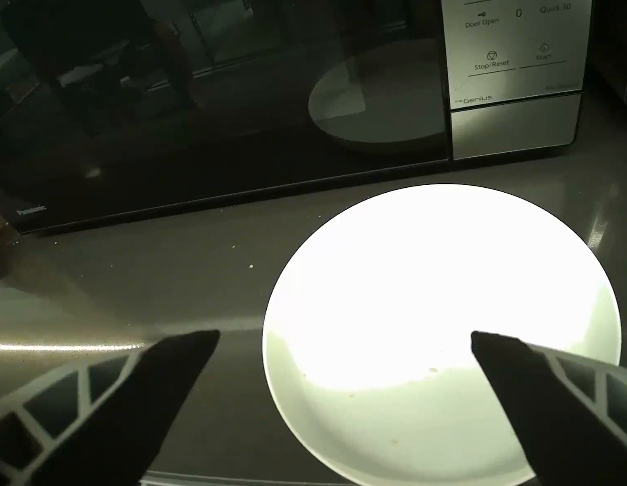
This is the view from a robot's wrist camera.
From the viewpoint of this photo, pixel (203, 293) is 29 centimetres away.
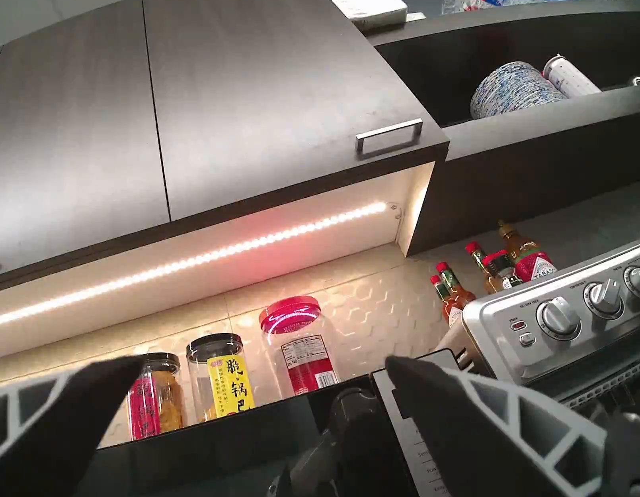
From the viewpoint of this photo, pixel (41, 425) is 6 centimetres away.
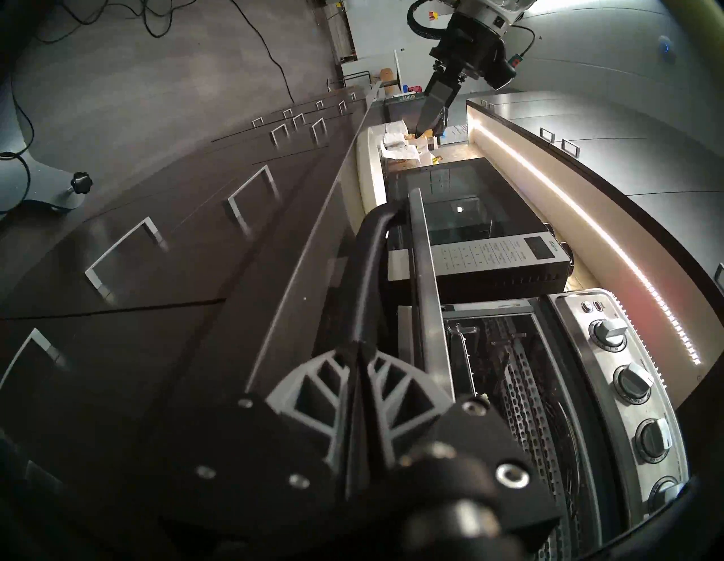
From the viewpoint of this photo, pixel (497, 311) is 38 centimetres away.
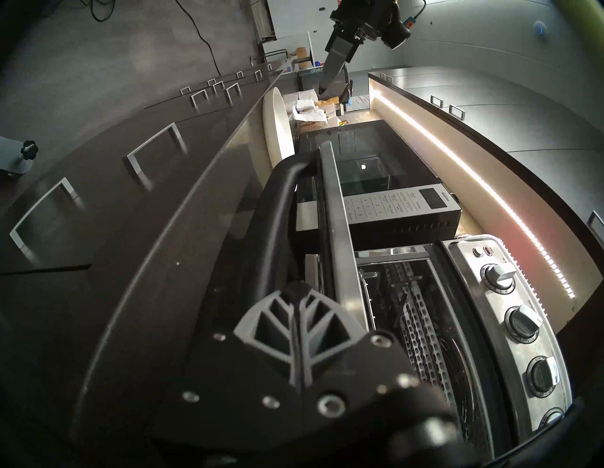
From the viewpoint of this photo, pixel (436, 230) is 38 centimetres away.
